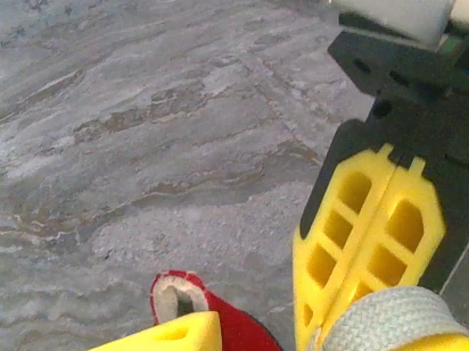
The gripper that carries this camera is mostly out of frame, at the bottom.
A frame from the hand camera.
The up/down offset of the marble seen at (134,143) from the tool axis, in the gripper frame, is 6.1 centimeters down.
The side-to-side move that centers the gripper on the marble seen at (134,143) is 11.4 centimeters left.
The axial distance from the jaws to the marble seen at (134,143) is 25.2 centimeters.
